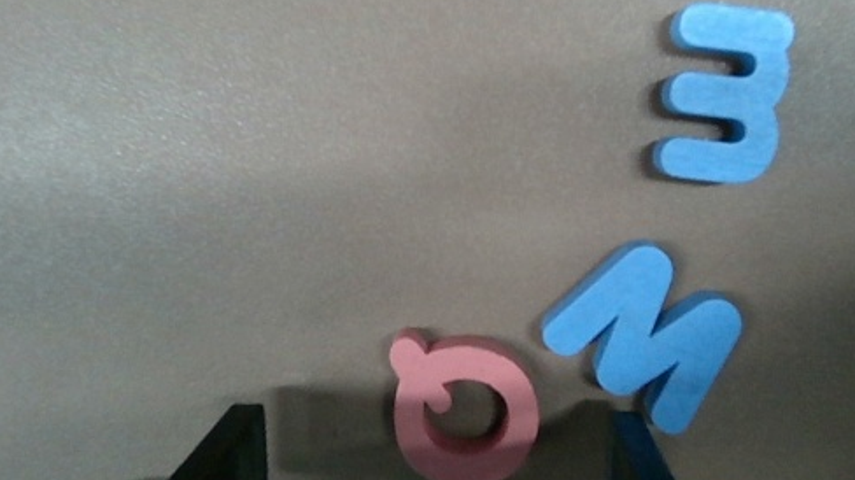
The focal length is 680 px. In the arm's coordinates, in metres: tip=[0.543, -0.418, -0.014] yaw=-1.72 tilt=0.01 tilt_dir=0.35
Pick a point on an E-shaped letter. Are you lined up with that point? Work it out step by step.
E-shaped letter: at (743, 100)
Spot straight below the gripper: (435, 451)
Gap right in the picture ≈ 0.067 m
Gap up in the picture ≈ 0.083 m
Picture right, in the arm's axes = (cos(yaw), sin(yaw)) = (cos(-1.72), sin(-1.72)) = (-0.149, -0.989)
Picture up, in the arm's axes = (-sin(yaw), cos(yaw)) = (0.989, -0.149)
Move = gap right × picture right + gap up × picture up = 0.067 × (-0.149, -0.989) + 0.083 × (0.989, -0.149) = (0.072, -0.079) m
Goal = tip + move = (0.543, -0.418) + (0.072, -0.079) = (0.615, -0.497) m
Length of the move = √(0.072² + (-0.079)²) = 0.107 m
Lined up (within 0.02 m)? 0.107 ≥ 0.02, so no
